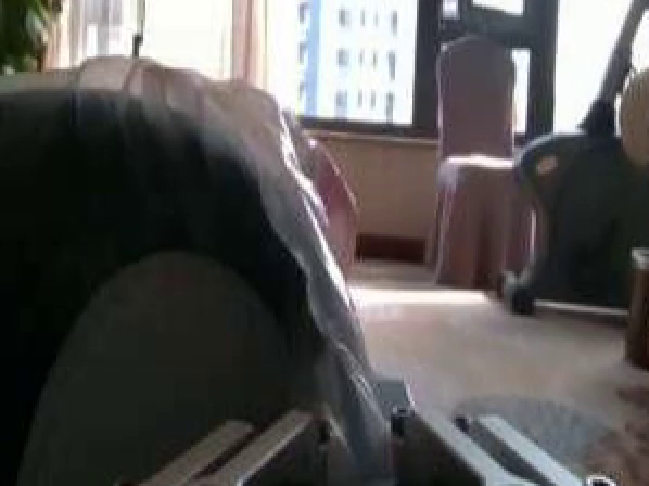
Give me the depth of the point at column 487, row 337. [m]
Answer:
The depth is 2.33 metres.
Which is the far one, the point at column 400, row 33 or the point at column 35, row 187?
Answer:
The point at column 400, row 33, I'd say.
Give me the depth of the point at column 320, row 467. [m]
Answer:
The camera is 0.17 metres from the point at column 320, row 467.
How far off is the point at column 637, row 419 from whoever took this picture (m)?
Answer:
Around 1.70 metres.
